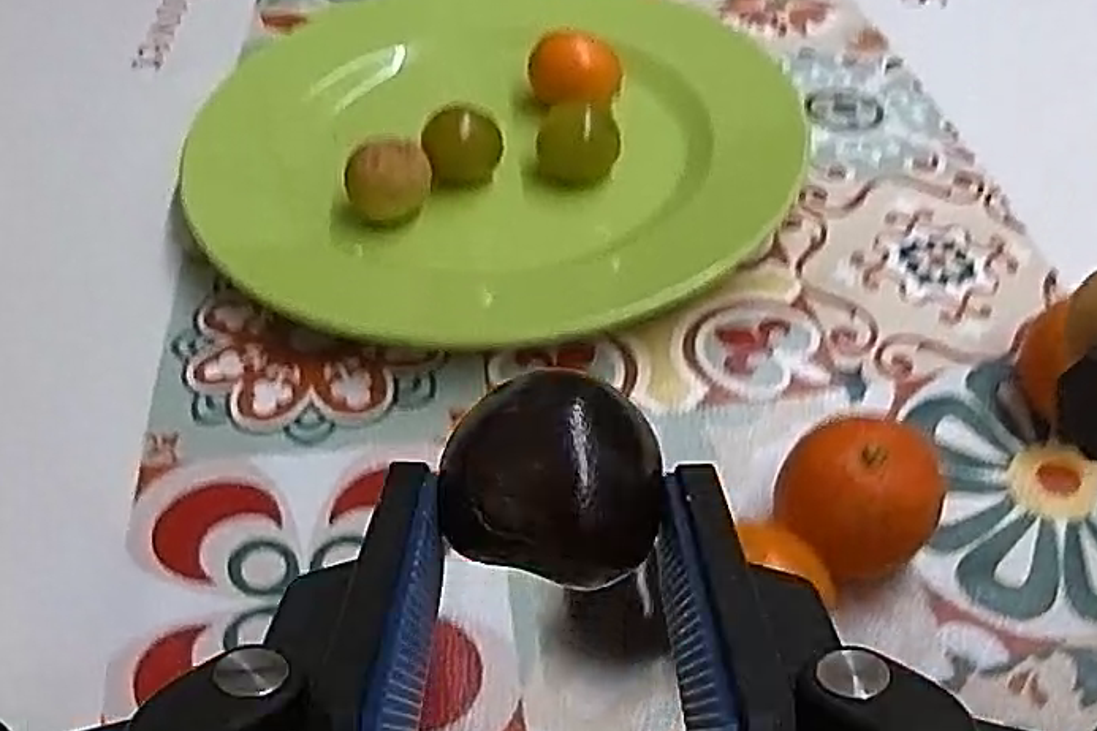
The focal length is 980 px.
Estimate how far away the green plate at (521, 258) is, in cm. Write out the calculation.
Physical span ≈ 21.2 cm
Opposite edges: (181, 185), (808, 141)
Span in the image = √((808 − 181)² + (185 − 141)²) = 629 px
Depth = focal length × physical span / span in the image = 980 × 21.2 / 629 = 33.0 cm
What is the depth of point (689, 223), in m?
0.297
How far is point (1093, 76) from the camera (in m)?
0.393
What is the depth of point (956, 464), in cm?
24.1
